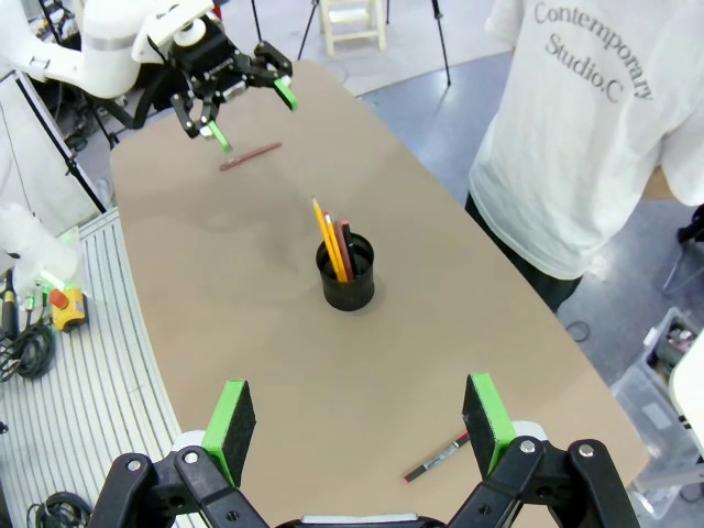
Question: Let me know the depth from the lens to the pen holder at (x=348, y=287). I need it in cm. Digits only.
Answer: 56.2

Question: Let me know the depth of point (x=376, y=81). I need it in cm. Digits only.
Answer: 239.6

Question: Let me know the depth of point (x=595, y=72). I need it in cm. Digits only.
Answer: 43.7

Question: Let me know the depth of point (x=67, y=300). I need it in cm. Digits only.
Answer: 74.8

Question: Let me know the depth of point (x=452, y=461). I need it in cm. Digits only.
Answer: 50.1

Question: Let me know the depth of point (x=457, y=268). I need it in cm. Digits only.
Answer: 64.8

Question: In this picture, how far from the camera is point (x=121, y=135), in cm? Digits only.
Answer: 232.8

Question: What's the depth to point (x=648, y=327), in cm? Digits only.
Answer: 148.4

